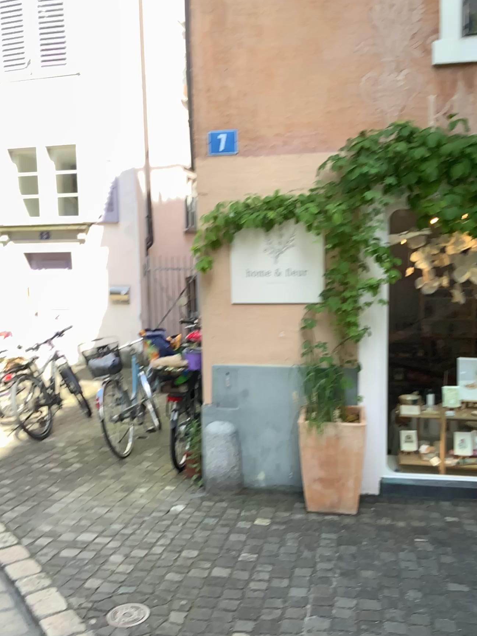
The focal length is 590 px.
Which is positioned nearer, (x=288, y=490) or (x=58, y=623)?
(x=58, y=623)

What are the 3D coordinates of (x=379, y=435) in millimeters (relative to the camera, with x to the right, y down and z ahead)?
(994, 832, 4182)

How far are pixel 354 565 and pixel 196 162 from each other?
8.99 feet

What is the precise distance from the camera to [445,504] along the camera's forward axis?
12.9ft

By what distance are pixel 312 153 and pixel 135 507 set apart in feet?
8.65

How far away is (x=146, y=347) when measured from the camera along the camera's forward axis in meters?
4.61

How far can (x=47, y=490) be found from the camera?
13.9 feet

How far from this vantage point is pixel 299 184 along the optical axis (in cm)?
401

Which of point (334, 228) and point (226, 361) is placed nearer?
point (334, 228)

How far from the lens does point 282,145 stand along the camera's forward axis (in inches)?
157

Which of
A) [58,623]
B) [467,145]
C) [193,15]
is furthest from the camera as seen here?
[193,15]

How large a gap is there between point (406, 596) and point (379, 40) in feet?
10.6

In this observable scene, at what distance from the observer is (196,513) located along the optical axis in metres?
3.83

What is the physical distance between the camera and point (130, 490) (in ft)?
13.9

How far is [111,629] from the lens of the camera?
8.20 feet

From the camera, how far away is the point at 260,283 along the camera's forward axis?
13.5ft

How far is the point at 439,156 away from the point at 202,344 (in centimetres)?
202

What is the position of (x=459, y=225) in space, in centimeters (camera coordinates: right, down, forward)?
(140, -59, 379)

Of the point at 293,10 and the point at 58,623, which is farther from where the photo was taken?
the point at 293,10

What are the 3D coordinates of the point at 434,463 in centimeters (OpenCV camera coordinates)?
(146, 109, 442)

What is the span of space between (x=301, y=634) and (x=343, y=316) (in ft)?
6.80

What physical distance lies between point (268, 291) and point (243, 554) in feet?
5.70

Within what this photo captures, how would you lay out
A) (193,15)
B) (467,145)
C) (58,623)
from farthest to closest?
1. (193,15)
2. (467,145)
3. (58,623)
